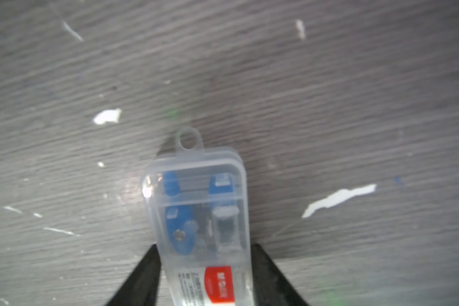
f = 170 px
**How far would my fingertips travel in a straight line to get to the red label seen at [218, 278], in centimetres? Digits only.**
1.8

